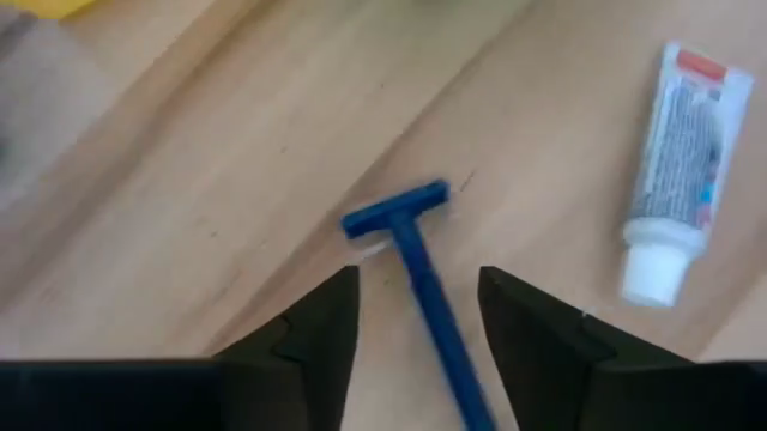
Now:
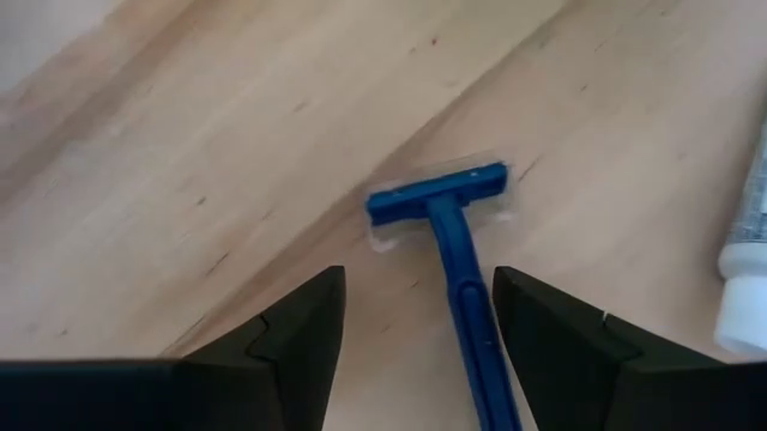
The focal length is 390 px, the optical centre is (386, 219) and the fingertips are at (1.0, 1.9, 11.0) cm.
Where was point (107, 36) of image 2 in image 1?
[121, 113]
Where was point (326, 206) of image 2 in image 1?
[310, 228]
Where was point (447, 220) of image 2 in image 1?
[405, 229]
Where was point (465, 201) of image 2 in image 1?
[418, 212]
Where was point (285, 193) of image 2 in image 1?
[277, 220]
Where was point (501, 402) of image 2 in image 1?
[469, 384]
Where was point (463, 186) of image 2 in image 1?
[412, 202]
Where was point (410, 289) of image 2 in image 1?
[382, 286]
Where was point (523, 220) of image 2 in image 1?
[468, 220]
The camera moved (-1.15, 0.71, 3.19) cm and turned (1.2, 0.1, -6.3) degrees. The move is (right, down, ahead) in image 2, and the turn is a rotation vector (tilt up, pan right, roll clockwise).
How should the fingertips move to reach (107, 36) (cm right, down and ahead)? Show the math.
Same point in image 1: (121, 113)
Lens distortion: small
Corrected for the turn = (121, 113) rotated by (-1.2, -0.1, 6.3) degrees = (134, 93)
Disparity in y = 93 - 36 = 57 px
Pixels from centre = 93 - 219 = -126 px
Depth = (focal length * move down - pixels from centre * move ahead) / disparity = (390 * 0.71 - (-126) * 3.19) / 57 = (276.9 - (-401.94)) / 57 = 678.84 / 57 = 11.9 cm
Right of the camera ≈ -8.7 cm
Down from the camera ≈ -5.7 cm
From the fingertips = (right, down, depth) - fingertips = (-8.7, -5.7, 11.9) - (1.0, 1.9, 11.0) = (-9.7, -7.6, 0.9) cm
Is that point where the fingertips would close? no
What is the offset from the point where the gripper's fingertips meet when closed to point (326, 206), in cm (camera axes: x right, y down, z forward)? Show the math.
Same point in image 1: (310, 228)
Lens distortion: small
Corrected for the turn = (310, 228) rotated by (-1.2, -0.1, 6.3) degrees = (308, 228)
Disparity in y = 228 - 206 = 22 px
Pixels from centre = 228 - 219 = 9 px
Depth = (focal length * move down - pixels from centre * move ahead) / disparity = (390 * 0.71 - 9 * 3.19) / 22 = (276.9 - 28.71) / 22 = 248.19 / 22 = 11.3 cm
Right of the camera = (x - centre x) * depth / focal length = (326 - 386) * 11.3 / 390 = -1.7 cm
Down from the camera = (y - centre y) * depth / focal length = (206 - 219) * 11.3 / 390 = -0.4 cm
From the fingertips = (right, down, depth) - fingertips = (-1.7, -0.4, 11.3) - (1.0, 1.9, 11.0) = (-2.7, -2.3, 0.3) cm
Is that point where the fingertips would close? no
